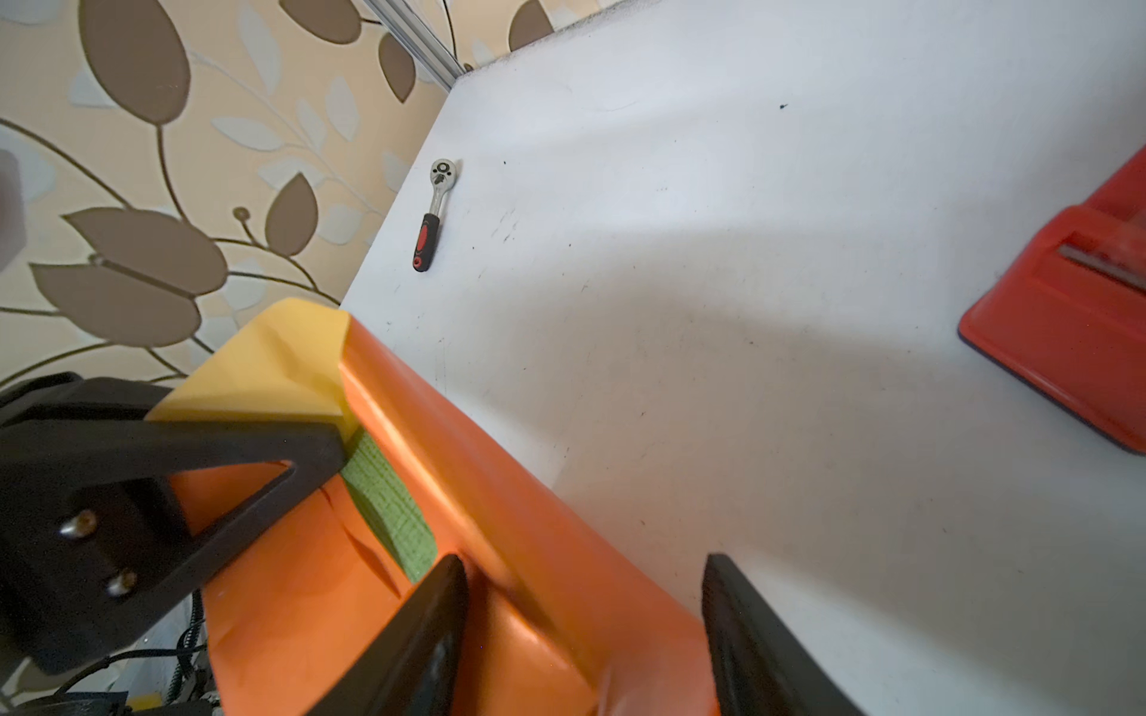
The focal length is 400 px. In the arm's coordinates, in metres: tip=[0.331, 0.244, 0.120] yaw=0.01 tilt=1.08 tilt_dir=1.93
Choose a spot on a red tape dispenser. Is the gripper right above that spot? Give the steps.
Red tape dispenser: pixel (1056, 324)
Spot straight below the gripper: (582, 577)
Error right in the picture ≈ 0.123 m
Error up in the picture ≈ 0.060 m
Picture right, in the arm's axes = (cos(yaw), sin(yaw)) = (cos(0.01), sin(0.01)) = (1.000, 0.010)
Picture up, in the arm's axes = (-sin(yaw), cos(yaw)) = (-0.010, 1.000)
Move = error right * picture right + error up * picture up = 0.123 * (1.000, 0.010) + 0.060 * (-0.010, 1.000) = (0.122, 0.061) m
Target = tip + move = (0.331, 0.244) + (0.122, 0.061) = (0.453, 0.305) m
Distance to move = sqrt(0.122^2 + 0.061^2) = 0.136 m
Lined up (within 0.02 m)? 0.136 >= 0.02, so no
